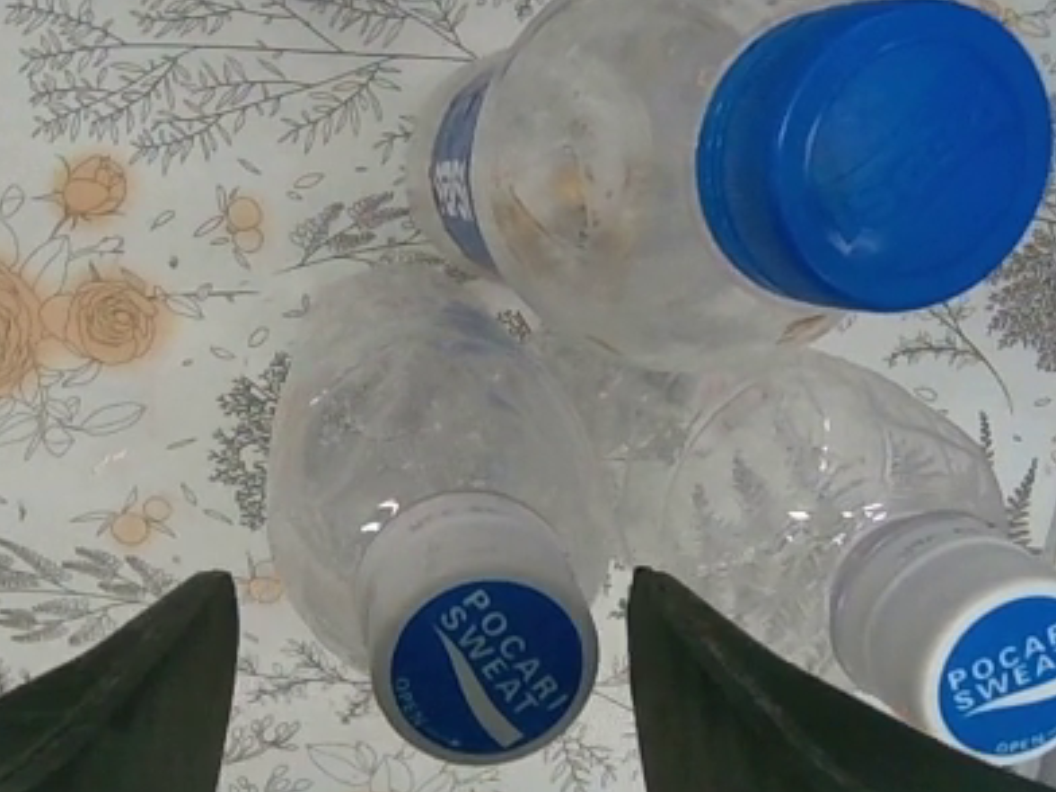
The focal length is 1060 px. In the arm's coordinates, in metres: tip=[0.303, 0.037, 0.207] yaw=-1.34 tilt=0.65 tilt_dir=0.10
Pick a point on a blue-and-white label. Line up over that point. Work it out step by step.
Blue-and-white label: at (486, 674)
Going straight down, the gripper lands at: (432, 595)
Offset right in the picture ≈ 0.006 m
Offset up in the picture ≈ -0.005 m
Picture right, in the arm's axes = (cos(yaw), sin(yaw)) = (cos(-1.34), sin(-1.34)) = (0.229, -0.973)
Picture up, in the arm's axes = (-sin(yaw), cos(yaw)) = (0.973, 0.229)
Move = offset right × picture right + offset up × picture up = 0.006 × (0.229, -0.973) + (-0.005) × (0.973, 0.229) = (-0.003, -0.007) m
Target = tip + move = (0.303, 0.037) + (-0.003, -0.007) = (0.300, 0.030) m
Distance to move = √((-0.003)² + (-0.007)²) = 0.008 m
Lined up to begin with (within 0.02 m)? 0.008 < 0.02, so yes
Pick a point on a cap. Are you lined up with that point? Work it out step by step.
Cap: at (876, 136)
Going straight down, the gripper lands at: (432, 595)
Offset right in the picture ≈ 0.038 m
Offset up in the picture ≈ 0.059 m
Picture right, in the arm's axes = (cos(yaw), sin(yaw)) = (cos(-1.34), sin(-1.34)) = (0.229, -0.973)
Picture up, in the arm's axes = (-sin(yaw), cos(yaw)) = (0.973, 0.229)
Move = offset right × picture right + offset up × picture up = 0.038 × (0.229, -0.973) + 0.059 × (0.973, 0.229) = (0.066, -0.023) m
Target = tip + move = (0.303, 0.037) + (0.066, -0.023) = (0.369, 0.014) m
Distance to move = √(0.066² + (-0.023)²) = 0.070 m
Lined up (within 0.02 m)? 0.070 ≥ 0.02, so no
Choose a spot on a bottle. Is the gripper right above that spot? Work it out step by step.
Bottle: at (726, 149)
Going straight down, the gripper lands at: (432, 595)
Offset right in the picture ≈ 0.028 m
Offset up in the picture ≈ 0.058 m
Picture right, in the arm's axes = (cos(yaw), sin(yaw)) = (cos(-1.34), sin(-1.34)) = (0.229, -0.973)
Picture up, in the arm's axes = (-sin(yaw), cos(yaw)) = (0.973, 0.229)
Move = offset right × picture right + offset up × picture up = 0.028 × (0.229, -0.973) + 0.058 × (0.973, 0.229) = (0.063, -0.014) m
Target = tip + move = (0.303, 0.037) + (0.063, -0.014) = (0.366, 0.023) m
Distance to move = √(0.063² + (-0.014)²) = 0.065 m
Lined up (within 0.02 m)? 0.065 ≥ 0.02, so no
